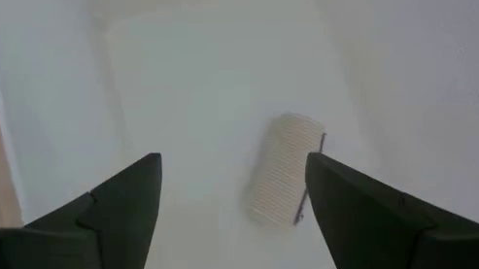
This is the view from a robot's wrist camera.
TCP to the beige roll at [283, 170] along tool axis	17.1 centimetres.
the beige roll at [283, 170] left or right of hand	Right.
